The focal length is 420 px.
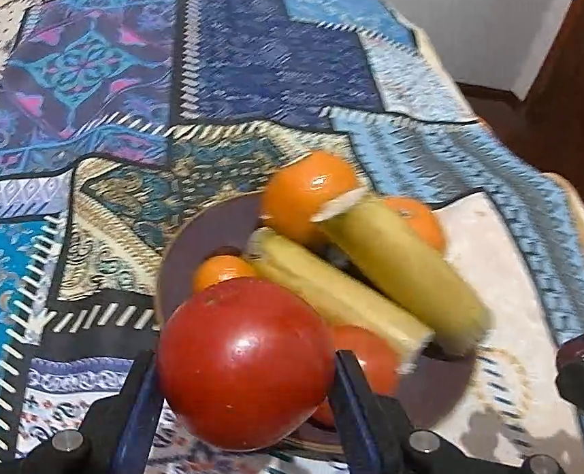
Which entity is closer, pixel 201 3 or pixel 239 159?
pixel 239 159

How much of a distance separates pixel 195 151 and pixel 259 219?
94 millimetres

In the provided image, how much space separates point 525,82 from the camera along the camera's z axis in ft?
6.356

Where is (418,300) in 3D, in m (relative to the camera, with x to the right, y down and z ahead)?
(0.068, 0.033, 0.213)

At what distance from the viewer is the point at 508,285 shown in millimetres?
277

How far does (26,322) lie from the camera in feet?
0.635

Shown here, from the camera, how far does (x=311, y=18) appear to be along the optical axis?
0.473 metres

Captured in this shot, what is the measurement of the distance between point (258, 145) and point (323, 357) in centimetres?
26.0

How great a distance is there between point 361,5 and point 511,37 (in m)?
1.723

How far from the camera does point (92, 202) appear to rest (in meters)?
0.255

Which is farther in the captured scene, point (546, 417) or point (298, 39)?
point (298, 39)

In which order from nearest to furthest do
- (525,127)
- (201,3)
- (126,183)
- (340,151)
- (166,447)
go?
(166,447) → (126,183) → (340,151) → (201,3) → (525,127)

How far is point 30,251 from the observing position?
0.233 m

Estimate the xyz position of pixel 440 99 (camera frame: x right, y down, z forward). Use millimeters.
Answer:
(183, -168, 472)

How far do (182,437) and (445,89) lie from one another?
19.60 inches

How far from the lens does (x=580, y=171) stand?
1702mm

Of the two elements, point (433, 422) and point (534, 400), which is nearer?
point (433, 422)

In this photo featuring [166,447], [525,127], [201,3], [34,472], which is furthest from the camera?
[525,127]

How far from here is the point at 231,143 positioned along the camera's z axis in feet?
1.103

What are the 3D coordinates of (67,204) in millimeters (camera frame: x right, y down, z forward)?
(-156, -24, 263)

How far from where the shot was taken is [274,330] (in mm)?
97

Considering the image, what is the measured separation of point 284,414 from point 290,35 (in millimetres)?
441

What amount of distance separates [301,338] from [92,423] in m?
0.053
